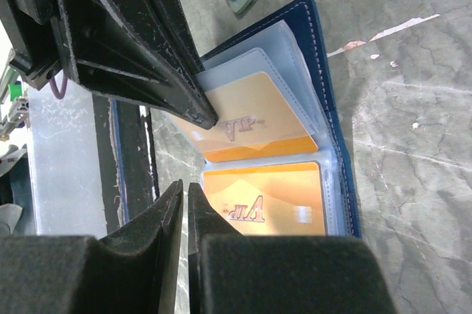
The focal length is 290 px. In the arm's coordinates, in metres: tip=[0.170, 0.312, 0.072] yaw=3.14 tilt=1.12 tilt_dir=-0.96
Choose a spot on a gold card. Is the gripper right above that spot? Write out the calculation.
Gold card: pixel (266, 197)
Going straight down, the gripper lands at: (242, 180)
Gap right in the picture ≈ 0.018 m
Gap up in the picture ≈ -0.008 m
Picture right, in the arm's axes = (cos(yaw), sin(yaw)) = (cos(3.14), sin(3.14)) = (-1.000, 0.002)
Picture up, in the arm's axes = (-sin(yaw), cos(yaw)) = (-0.002, -1.000)
Move = gap right × picture right + gap up × picture up = 0.018 × (-1.000, 0.002) + (-0.008) × (-0.002, -1.000) = (-0.018, 0.008) m
Target = tip + move = (0.170, 0.312) + (-0.018, 0.008) = (0.152, 0.320) m
Length of the move = √((-0.018)² + 0.008²) = 0.01970 m
Lined up (within 0.02 m)? 0.01970 < 0.02, so yes
